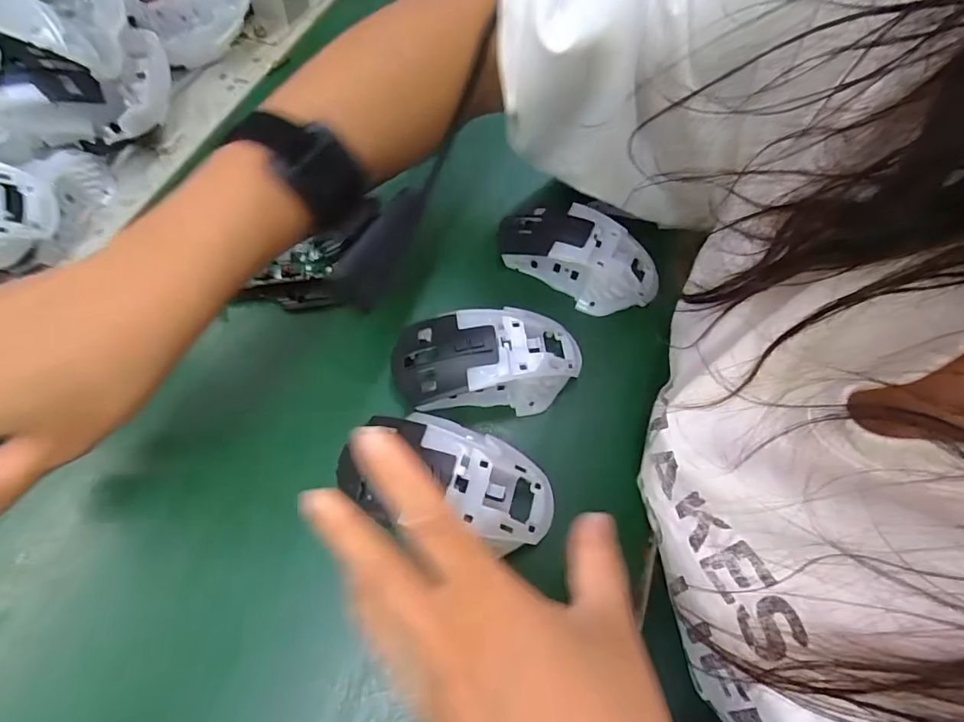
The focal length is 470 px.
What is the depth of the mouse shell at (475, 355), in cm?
28.6
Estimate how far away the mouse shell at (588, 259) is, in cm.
32.7
